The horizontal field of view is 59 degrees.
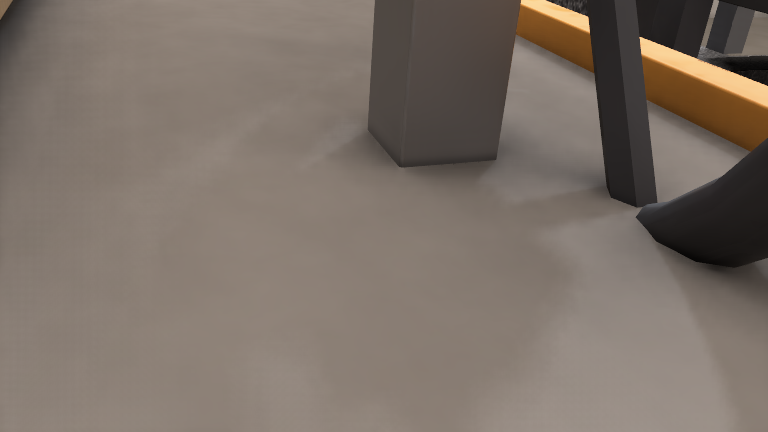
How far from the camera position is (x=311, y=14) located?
27.53 inches

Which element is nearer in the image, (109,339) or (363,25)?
(109,339)

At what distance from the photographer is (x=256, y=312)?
24.6 cm

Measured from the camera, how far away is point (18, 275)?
257 mm

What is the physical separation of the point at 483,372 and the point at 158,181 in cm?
19.5

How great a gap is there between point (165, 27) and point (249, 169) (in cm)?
32.1

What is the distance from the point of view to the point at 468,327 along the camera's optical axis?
0.247 meters

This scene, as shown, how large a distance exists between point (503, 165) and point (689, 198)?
0.109m

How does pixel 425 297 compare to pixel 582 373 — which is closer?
pixel 582 373

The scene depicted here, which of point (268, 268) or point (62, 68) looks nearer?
point (268, 268)

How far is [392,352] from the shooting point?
0.759 ft

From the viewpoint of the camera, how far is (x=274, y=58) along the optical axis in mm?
544

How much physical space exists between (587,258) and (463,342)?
88 millimetres

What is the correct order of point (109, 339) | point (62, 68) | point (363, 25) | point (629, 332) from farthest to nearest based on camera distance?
point (363, 25)
point (62, 68)
point (629, 332)
point (109, 339)

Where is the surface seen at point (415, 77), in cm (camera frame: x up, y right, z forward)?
(7.1, 1.6, 34.7)

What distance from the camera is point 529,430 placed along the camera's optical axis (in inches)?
8.01

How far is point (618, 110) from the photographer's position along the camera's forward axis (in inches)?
13.67

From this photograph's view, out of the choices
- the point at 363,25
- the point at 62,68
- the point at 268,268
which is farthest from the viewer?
the point at 363,25

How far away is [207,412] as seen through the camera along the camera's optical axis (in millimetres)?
201

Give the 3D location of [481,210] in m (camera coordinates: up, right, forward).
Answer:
(0.003, 0.048, 0.330)

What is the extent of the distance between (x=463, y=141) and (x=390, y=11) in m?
0.080

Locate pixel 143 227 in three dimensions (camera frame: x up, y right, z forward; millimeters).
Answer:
(-5, -105, 295)

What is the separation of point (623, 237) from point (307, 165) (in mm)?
165
